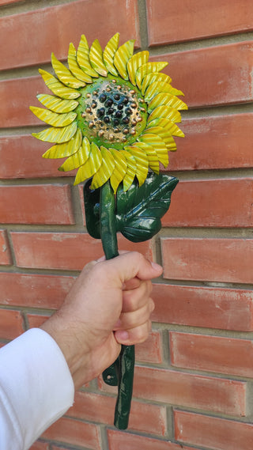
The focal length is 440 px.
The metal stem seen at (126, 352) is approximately 1.3 cm in width.
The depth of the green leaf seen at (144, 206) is 45.7 cm.
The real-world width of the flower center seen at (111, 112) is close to 7.0 cm.
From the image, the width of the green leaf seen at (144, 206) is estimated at 5.3 cm.
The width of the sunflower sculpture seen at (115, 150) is 12.9 cm.
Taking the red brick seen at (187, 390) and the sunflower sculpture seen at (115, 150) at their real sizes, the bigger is the sunflower sculpture.
